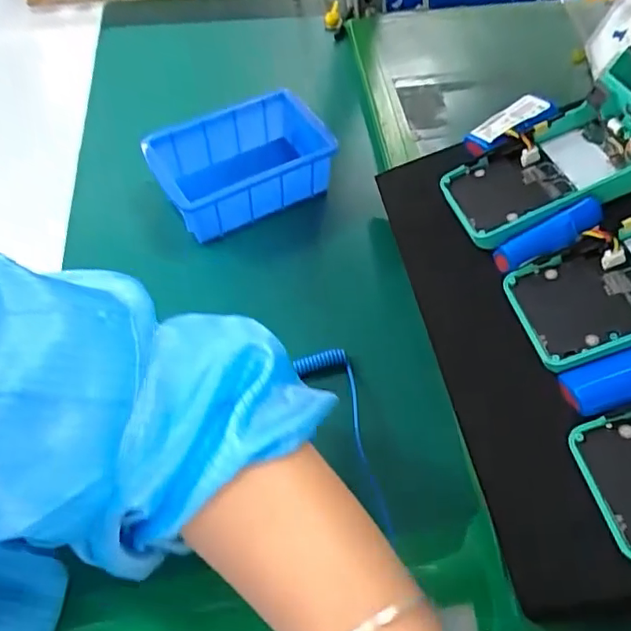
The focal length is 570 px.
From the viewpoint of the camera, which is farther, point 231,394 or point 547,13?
point 547,13

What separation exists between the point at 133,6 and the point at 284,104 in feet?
0.827

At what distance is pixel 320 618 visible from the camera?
232 mm

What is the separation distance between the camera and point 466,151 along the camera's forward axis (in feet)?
1.534

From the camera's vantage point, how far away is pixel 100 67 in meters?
0.646

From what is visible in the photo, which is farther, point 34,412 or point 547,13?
point 547,13

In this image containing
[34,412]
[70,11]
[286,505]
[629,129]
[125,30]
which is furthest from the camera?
[70,11]

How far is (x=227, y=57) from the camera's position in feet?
1.946

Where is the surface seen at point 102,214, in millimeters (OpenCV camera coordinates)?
(-285, -135, 760)

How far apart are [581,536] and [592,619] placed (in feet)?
0.136

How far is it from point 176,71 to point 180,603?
0.513 metres

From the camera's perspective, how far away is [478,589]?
0.331 m

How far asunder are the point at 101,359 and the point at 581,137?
1.252ft

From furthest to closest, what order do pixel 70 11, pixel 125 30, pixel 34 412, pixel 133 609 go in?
pixel 70 11
pixel 125 30
pixel 133 609
pixel 34 412

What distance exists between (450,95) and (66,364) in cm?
48.0

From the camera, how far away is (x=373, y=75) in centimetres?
58.0

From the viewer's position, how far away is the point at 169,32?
586 mm

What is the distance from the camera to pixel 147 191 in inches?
28.53

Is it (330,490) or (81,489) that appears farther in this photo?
(330,490)

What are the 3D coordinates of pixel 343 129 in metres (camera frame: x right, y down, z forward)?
(0.029, -0.197, 0.600)

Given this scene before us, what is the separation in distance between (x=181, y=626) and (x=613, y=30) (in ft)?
2.010

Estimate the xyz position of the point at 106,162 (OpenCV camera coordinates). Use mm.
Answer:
(-263, -192, 716)

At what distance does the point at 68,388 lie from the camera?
0.212m
